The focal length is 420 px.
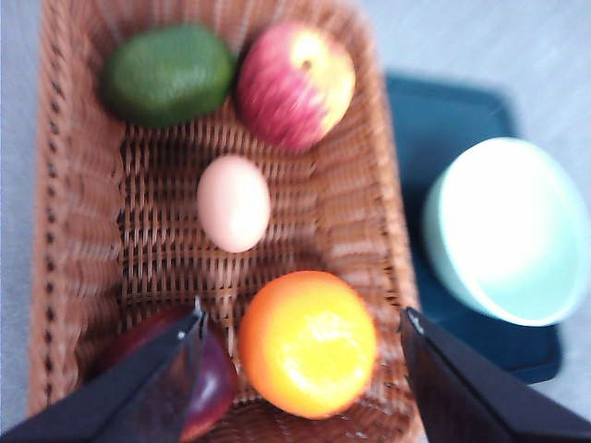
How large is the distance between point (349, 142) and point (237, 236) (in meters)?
0.103

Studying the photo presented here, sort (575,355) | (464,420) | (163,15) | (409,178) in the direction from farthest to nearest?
1. (575,355)
2. (409,178)
3. (163,15)
4. (464,420)

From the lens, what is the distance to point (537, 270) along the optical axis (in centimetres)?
34.3

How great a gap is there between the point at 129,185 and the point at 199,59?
0.086 m

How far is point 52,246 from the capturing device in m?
0.186

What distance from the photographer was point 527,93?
0.434 metres

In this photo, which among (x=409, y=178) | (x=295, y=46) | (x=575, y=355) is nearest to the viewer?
(x=295, y=46)

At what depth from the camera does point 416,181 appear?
13.85 inches

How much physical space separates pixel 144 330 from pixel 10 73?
0.603 ft

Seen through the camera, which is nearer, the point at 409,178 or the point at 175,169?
the point at 175,169

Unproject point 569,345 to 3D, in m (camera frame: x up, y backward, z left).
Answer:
(-0.114, -0.384, -0.238)

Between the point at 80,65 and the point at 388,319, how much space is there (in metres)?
0.223

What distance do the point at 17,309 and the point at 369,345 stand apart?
19.3cm

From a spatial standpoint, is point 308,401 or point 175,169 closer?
point 308,401

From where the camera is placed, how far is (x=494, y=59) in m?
0.427

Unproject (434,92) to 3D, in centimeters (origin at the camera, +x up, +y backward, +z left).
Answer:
(11.5, -37.8, -11.4)

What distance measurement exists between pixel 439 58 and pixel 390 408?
31.2cm

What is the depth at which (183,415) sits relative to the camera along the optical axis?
0.109 m

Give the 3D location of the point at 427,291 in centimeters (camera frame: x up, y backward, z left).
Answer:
(-5.6, -33.3, -9.5)

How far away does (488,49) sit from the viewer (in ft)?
1.402

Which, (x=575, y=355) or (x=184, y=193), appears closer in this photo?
(x=184, y=193)

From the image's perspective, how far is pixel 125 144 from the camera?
0.259 meters

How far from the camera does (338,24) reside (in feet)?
0.941
